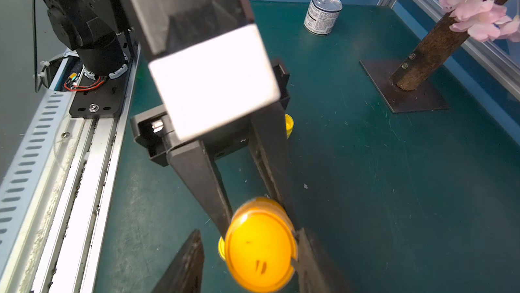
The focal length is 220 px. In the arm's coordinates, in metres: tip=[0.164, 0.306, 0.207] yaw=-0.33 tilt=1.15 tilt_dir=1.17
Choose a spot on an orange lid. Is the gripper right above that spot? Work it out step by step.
Orange lid: pixel (259, 258)
Where the gripper would land: (245, 248)
Gap right in the image ~ 0.006 m
Gap up in the image ~ -0.003 m
Image right, in the arm's axes = (cos(yaw), sin(yaw)) = (cos(-0.33), sin(-0.33)) = (0.946, -0.324)
Image up, in the arm's axes = (-sin(yaw), cos(yaw)) = (0.324, 0.946)
Move = gap right * image right + gap up * image up = 0.006 * (0.946, -0.324) + (-0.003) * (0.324, 0.946) = (0.005, -0.005) m
Target = tip + move = (0.164, 0.306) + (0.005, -0.005) = (0.169, 0.301) m
Length of the move = sqrt(0.005**2 + (-0.005)**2) = 0.007 m
Lined up (within 0.02 m)? 0.007 < 0.02, so yes
